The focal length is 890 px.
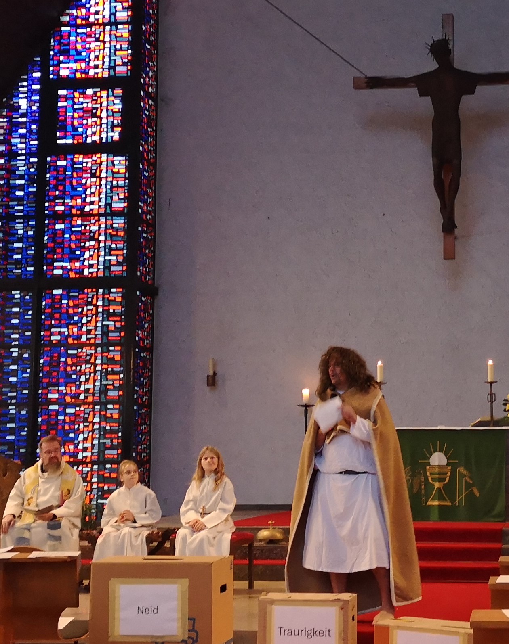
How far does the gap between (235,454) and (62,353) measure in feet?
7.29

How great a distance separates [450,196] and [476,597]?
495cm

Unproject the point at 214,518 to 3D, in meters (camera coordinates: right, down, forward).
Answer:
(-0.30, 1.45, 6.53)

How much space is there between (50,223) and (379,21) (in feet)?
14.5

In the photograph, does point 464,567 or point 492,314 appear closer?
point 464,567

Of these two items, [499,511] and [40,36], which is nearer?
[499,511]

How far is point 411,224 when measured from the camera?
1000 cm

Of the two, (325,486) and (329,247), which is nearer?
(325,486)

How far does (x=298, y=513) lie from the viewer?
4.82 metres

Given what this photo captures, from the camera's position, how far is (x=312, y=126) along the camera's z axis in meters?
10.2

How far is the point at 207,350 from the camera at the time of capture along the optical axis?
1010 cm

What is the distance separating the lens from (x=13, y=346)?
384 inches

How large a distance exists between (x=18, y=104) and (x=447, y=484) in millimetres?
6456

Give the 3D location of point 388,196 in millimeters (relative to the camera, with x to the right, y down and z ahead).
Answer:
(1518, -1426, 10047)

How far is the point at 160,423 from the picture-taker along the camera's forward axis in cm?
1005

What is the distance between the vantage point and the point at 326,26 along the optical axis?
1029 centimetres

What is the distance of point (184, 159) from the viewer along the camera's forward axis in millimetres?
10383

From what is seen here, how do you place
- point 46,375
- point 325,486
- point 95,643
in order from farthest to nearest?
point 46,375, point 325,486, point 95,643

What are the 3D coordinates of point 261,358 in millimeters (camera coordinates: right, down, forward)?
(75, 408, 10016)

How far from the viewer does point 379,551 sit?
15.0 feet

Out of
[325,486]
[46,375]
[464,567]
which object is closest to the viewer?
[325,486]

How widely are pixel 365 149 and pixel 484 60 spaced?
1673 millimetres

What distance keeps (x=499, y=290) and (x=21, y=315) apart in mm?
5294
